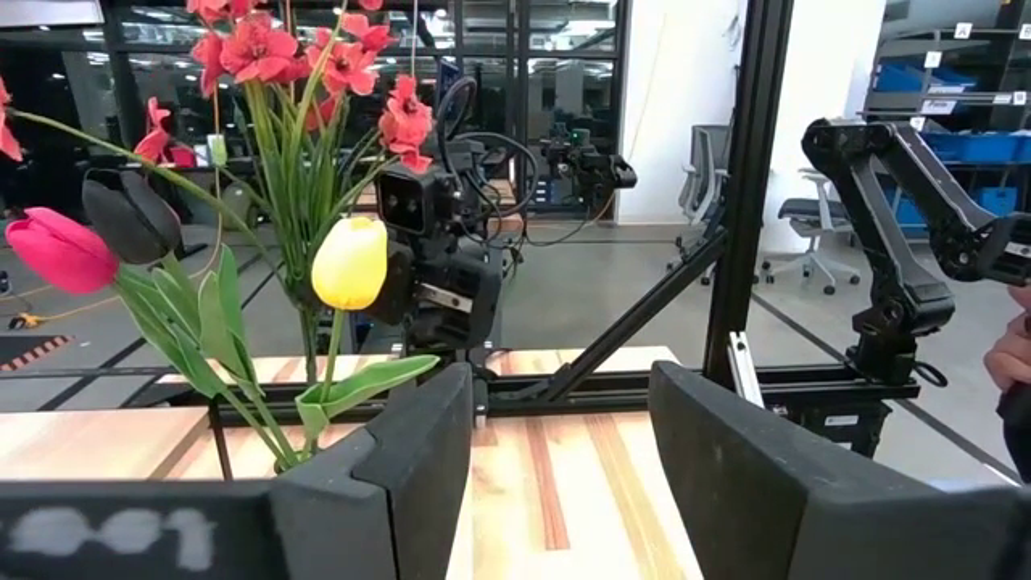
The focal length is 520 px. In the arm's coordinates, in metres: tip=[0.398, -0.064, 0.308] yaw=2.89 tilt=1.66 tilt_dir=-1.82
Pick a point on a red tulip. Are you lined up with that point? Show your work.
Red tulip: pixel (58, 248)
Where the gripper would land, going straight down: below the picture
Error right in the picture ≈ -0.235 m
Error up in the picture ≈ 0.148 m
Picture right, in the arm's axes = (cos(yaw), sin(yaw)) = (cos(2.89), sin(2.89)) = (-0.969, 0.249)
Picture up, in the arm's axes = (-sin(yaw), cos(yaw)) = (-0.249, -0.969)
Move = error right × picture right + error up × picture up = -0.235 × (-0.969, 0.249) + 0.148 × (-0.249, -0.969) = (0.191, -0.202) m
Goal = tip + move = (0.398, -0.064) + (0.191, -0.202) = (0.589, -0.266) m
Length of the move = √(0.191² + (-0.202)²) = 0.278 m
Lined up (within 0.02 m)? 0.278 ≥ 0.02, so no
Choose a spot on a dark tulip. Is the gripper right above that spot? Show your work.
Dark tulip: pixel (137, 226)
Where the gripper would land, going straight down: below the picture
Error right in the picture ≈ -0.203 m
Error up in the picture ≈ 0.159 m
Picture right, in the arm's axes = (cos(yaw), sin(yaw)) = (cos(2.89), sin(2.89)) = (-0.969, 0.249)
Picture up, in the arm's axes = (-sin(yaw), cos(yaw)) = (-0.249, -0.969)
Move = error right × picture right + error up × picture up = -0.203 × (-0.969, 0.249) + 0.159 × (-0.249, -0.969) = (0.157, -0.205) m
Goal = tip + move = (0.398, -0.064) + (0.157, -0.205) = (0.555, -0.269) m
Length of the move = √(0.157² + (-0.205)²) = 0.258 m
Lined up (within 0.02 m)? 0.258 ≥ 0.02, so no
